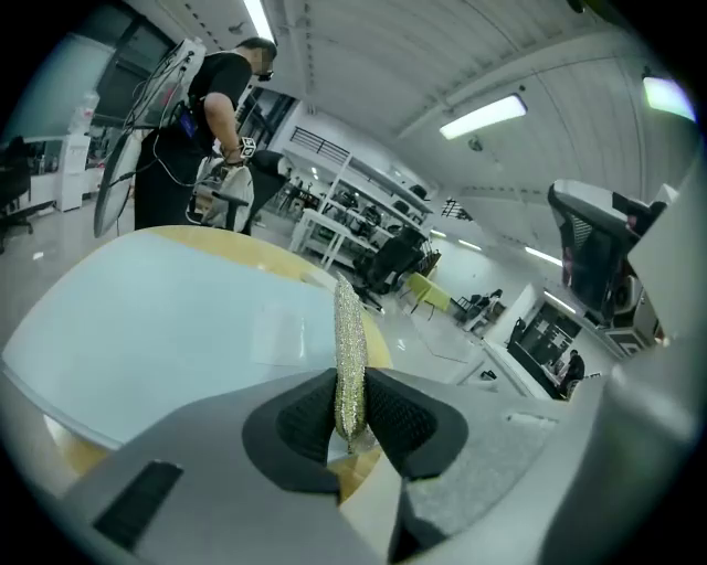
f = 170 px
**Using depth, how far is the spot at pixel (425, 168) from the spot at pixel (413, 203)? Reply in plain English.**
The distance is about 90 cm.

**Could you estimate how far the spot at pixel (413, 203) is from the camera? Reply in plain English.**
About 301 cm.

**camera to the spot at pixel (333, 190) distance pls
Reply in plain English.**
242 cm, roughly.

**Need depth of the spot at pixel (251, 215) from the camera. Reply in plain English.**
Close to 105 cm.

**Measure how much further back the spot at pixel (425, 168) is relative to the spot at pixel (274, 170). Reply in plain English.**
188 cm, approximately.

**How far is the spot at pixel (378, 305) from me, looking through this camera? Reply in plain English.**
The camera is 231 cm from the spot at pixel (378, 305).

